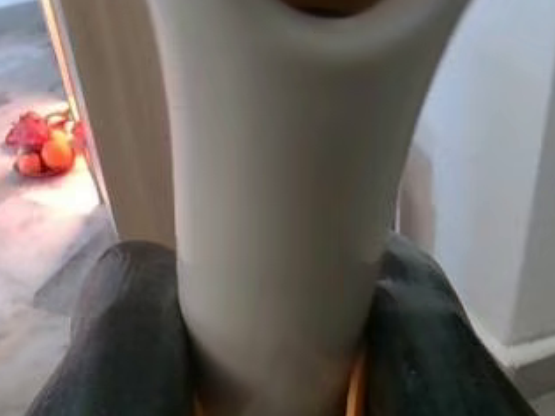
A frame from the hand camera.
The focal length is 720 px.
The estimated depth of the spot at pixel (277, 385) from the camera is 74 millimetres.
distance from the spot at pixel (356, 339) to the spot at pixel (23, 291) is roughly 1408 millimetres
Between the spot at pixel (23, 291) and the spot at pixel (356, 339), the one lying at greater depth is the spot at pixel (23, 291).
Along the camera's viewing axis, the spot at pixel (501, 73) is 889 millimetres out.
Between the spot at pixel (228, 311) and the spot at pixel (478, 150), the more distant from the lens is the spot at pixel (478, 150).
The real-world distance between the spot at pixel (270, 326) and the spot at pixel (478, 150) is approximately 930 millimetres.
